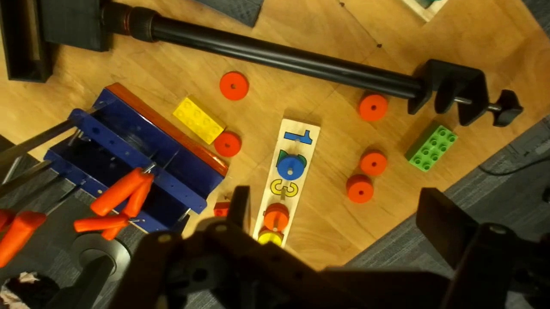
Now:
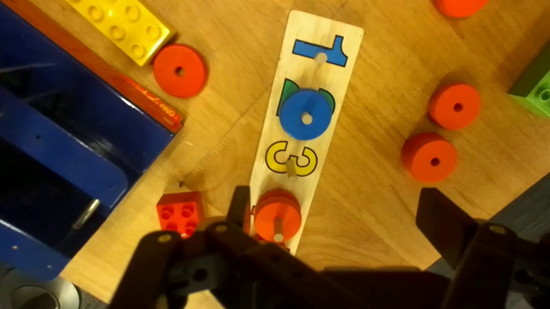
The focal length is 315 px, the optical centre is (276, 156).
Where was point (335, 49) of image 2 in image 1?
[305, 136]
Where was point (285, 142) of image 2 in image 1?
[280, 180]
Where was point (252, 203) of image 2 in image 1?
[263, 210]
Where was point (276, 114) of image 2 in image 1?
[276, 166]
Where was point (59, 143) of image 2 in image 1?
[180, 189]
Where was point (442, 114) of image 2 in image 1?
[365, 167]
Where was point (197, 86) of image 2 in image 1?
[235, 151]
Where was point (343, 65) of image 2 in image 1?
[310, 143]
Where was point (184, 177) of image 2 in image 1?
[227, 194]
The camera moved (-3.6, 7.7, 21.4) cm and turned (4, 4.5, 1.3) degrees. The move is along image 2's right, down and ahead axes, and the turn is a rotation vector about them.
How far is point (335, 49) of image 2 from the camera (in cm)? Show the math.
Same point in image 1: (305, 136)
Lens distortion: small
Without the rotation = (305, 136) rotated by (-4, -4.5, -1.3) degrees = (280, 158)
Parallax in y = 158 − 49 = 109 px
Pixels from centre = 158 − 156 = 2 px
Depth = (focal length × move down − pixels from centre × move ahead) ÷ parallax = (315 × 7.7 − 2 × 21.4) ÷ 109 = (2425.5 − 42.8) ÷ 109 = 2382.7 ÷ 109 = 21.9 cm
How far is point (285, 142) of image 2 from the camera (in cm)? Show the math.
Same point in image 1: (280, 180)
Lens distortion: small
Without the rotation = (280, 180) rotated by (-4, -4.5, -1.3) degrees = (256, 203)
Parallax in y = 203 − 142 = 61 px
Pixels from centre = 203 − 156 = 47 px
Depth = (focal length × move down − pixels from centre × move ahead) ÷ parallax = (315 × 7.7 − 47 × 21.4) ÷ 61 = (2425.5 − 1005.8) ÷ 61 = 1419.7 ÷ 61 = 23.3 cm
